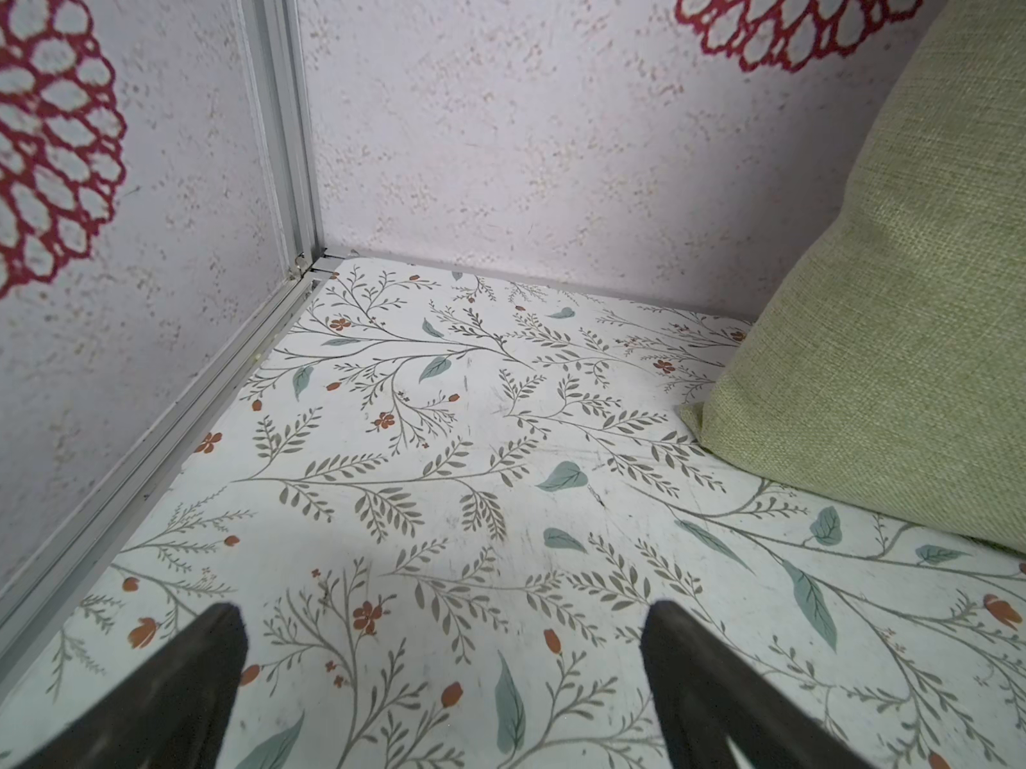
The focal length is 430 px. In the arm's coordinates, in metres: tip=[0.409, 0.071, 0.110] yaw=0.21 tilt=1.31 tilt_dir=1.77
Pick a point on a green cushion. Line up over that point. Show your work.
Green cushion: at (934, 333)
Where the gripper would land: (439, 742)
Error right in the picture ≈ 0.197 m
Error up in the picture ≈ 0.106 m
Picture right, in the arm's axes = (cos(yaw), sin(yaw)) = (cos(0.21), sin(0.21)) = (0.978, 0.208)
Picture up, in the arm's axes = (-sin(yaw), cos(yaw)) = (-0.208, 0.978)
Move = error right × picture right + error up × picture up = 0.197 × (0.978, 0.208) + 0.106 × (-0.208, 0.978) = (0.171, 0.145) m
New position = tip + move = (0.409, 0.071) + (0.171, 0.145) = (0.580, 0.216) m
Length of the move = √(0.171² + 0.145²) = 0.224 m
Lined up already (within 0.02 m)? 0.224 ≥ 0.02, so no
